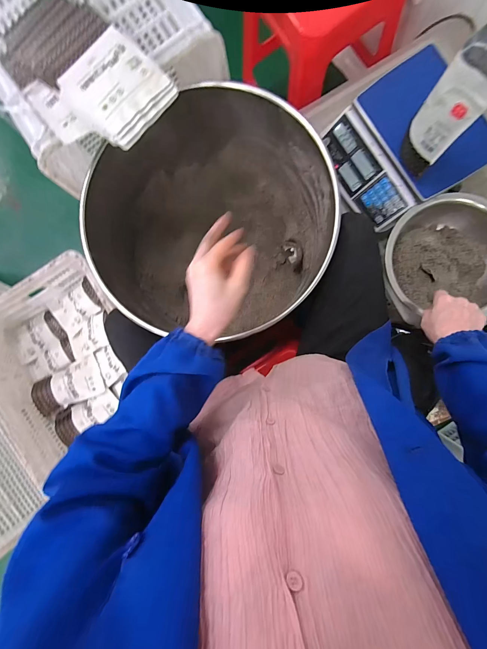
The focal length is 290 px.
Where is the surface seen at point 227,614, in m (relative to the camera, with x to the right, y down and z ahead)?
(-0.010, 0.174, 0.173)

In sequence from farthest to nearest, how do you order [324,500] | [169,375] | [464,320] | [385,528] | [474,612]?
[464,320], [169,375], [324,500], [385,528], [474,612]

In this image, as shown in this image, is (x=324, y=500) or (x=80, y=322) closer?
(x=324, y=500)

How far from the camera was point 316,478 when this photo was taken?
0.812ft

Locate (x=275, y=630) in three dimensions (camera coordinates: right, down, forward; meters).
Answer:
(0.018, 0.173, 0.163)

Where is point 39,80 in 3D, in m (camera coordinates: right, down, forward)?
(-0.374, -0.449, 0.531)

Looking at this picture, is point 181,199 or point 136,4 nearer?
point 136,4

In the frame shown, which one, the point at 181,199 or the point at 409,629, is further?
the point at 181,199

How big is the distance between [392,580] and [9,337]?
114.6 cm

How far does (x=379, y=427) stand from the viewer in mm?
276

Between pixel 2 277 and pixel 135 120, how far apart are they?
1.068 meters

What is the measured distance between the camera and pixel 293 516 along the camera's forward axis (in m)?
0.217

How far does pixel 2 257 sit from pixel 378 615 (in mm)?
1555

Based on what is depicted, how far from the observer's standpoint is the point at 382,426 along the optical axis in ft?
0.896

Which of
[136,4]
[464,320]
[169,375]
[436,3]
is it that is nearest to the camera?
[169,375]

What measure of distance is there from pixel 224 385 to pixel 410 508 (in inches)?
15.16

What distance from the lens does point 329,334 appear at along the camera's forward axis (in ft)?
1.799

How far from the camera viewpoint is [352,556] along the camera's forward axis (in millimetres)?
186

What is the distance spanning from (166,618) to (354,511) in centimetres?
13.8

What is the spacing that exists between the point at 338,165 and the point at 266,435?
643mm

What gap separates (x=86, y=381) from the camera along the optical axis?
90.8 centimetres

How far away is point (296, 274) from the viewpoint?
34.55 inches

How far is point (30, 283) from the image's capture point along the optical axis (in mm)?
805
